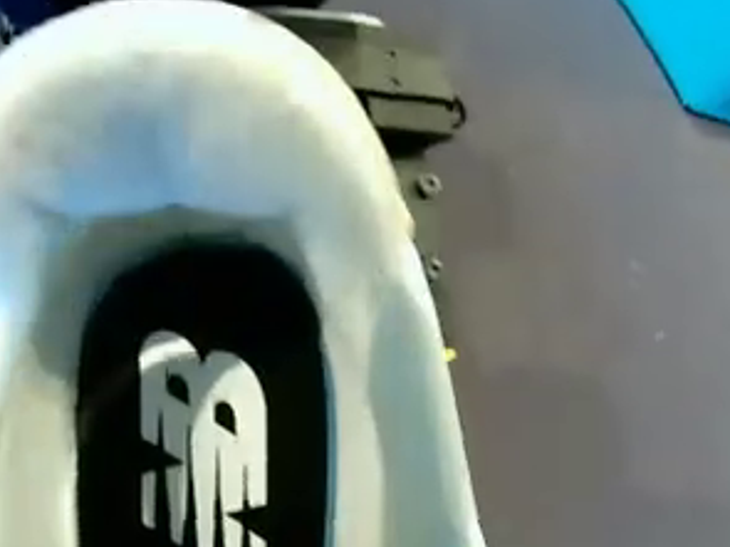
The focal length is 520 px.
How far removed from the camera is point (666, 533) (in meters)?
0.172

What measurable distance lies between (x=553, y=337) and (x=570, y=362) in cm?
1.1

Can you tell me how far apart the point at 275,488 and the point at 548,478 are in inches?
4.15

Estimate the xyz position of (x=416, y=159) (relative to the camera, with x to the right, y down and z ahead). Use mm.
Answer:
(13, -28, 126)

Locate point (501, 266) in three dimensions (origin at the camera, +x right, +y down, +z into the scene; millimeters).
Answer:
(48, -4, 182)

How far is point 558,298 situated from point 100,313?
0.500 ft

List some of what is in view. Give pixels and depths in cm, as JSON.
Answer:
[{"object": "black insole", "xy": [196, 367], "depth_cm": 10.8}]

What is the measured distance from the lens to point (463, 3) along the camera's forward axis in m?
0.226

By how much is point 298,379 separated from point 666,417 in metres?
0.164

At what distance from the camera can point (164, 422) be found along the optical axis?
103mm

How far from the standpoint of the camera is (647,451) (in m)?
0.179

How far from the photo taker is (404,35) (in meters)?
0.208

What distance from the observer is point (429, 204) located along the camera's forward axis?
126 mm

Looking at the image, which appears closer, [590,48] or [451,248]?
[451,248]

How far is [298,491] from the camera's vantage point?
0.344ft

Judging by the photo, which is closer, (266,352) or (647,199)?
(266,352)

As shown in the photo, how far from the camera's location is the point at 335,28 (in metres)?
0.109
